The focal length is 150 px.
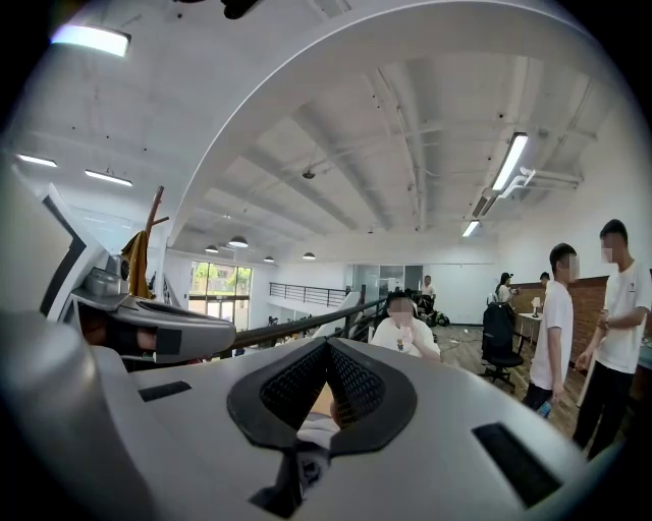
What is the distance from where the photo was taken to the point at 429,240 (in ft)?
15.49

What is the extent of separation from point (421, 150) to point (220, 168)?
2.81m

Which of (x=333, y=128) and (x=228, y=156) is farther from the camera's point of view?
(x=333, y=128)

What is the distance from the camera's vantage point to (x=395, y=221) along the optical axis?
5.03m

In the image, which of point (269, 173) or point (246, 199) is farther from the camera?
point (246, 199)

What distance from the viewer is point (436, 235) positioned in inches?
182.23

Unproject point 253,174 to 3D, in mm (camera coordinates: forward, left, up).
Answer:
(3026, 1660, 1961)

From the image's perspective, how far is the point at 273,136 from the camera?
7.112 feet

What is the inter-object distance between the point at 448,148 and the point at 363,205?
2.69 m

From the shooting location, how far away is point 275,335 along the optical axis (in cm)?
89.3

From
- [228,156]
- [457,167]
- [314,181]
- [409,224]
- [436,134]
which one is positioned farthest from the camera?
[409,224]

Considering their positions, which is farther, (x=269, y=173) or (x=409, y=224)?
(x=409, y=224)

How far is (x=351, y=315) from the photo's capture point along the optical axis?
5.926ft

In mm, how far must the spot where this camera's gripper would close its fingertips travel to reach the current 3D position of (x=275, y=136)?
3153

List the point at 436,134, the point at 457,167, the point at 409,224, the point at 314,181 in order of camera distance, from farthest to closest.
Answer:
1. the point at 409,224
2. the point at 314,181
3. the point at 457,167
4. the point at 436,134

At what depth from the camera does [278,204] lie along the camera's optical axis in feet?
14.33

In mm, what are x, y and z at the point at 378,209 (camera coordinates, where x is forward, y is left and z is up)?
(4399, -1584, 1571)

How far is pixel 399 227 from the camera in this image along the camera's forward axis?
527.0cm

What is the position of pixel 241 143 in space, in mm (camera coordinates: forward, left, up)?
(787, 552, 766)

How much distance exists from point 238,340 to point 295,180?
3.59 meters

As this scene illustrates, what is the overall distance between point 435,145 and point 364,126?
1.23 metres

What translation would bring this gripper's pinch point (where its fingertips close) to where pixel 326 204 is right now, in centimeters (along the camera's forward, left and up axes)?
(426.7, -1.3, 173.1)

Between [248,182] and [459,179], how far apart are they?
15.900 feet

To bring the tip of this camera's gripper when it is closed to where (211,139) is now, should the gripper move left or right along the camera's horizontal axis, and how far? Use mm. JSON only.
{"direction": "left", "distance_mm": 776}

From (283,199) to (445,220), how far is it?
5.11 m

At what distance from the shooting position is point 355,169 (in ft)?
9.57
